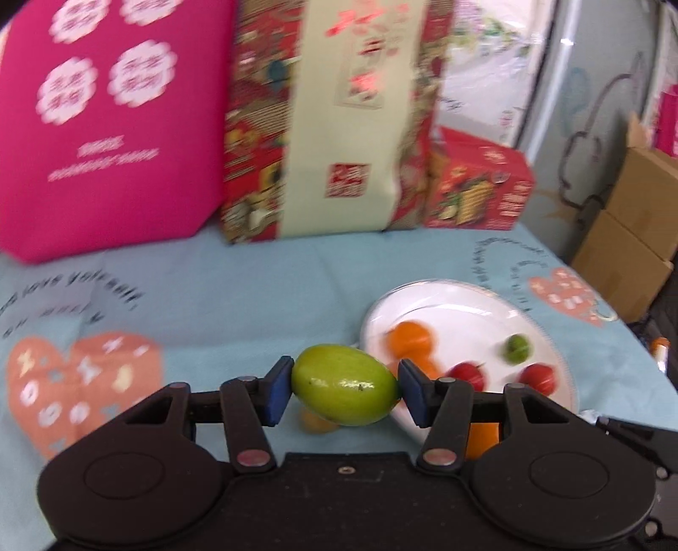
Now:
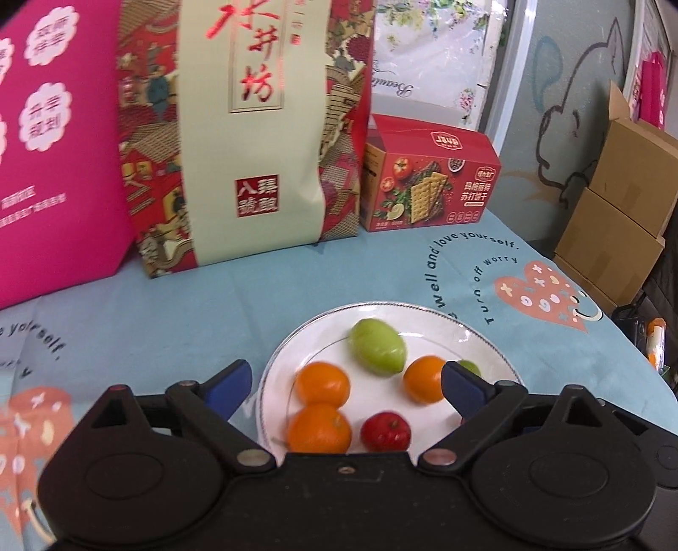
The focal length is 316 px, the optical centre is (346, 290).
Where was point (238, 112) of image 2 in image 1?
[343, 105]
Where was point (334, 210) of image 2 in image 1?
[404, 203]
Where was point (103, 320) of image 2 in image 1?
[184, 276]
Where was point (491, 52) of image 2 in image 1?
[530, 79]
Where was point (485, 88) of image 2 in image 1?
[523, 111]
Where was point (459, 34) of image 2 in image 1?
[504, 60]
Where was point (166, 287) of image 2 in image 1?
[246, 254]
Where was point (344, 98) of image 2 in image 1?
[420, 108]
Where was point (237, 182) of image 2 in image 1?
[332, 166]
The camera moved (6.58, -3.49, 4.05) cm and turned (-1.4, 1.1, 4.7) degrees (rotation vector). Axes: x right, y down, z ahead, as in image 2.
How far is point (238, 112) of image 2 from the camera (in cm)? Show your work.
In image 1: (343, 105)
Lens distortion: too large to triangulate
Estimated depth: about 21.7 cm
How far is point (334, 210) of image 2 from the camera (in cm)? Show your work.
In image 1: (404, 203)
Lens distortion: small
With the camera's turn undone = (404, 203) rotated by (1.4, -1.1, -4.7) degrees = (390, 191)
Shift in x = 390 - 334 = 56 px
Pixels from centre = 390 - 346 = 44 px
Depth = (focal length * move right - pixels from centre * move ahead) / shift = (316 * 6.58 - 44 * 4.05) / 56 = (2079.28 - 178.2) / 56 = 1901.08 / 56 = 33.9 cm
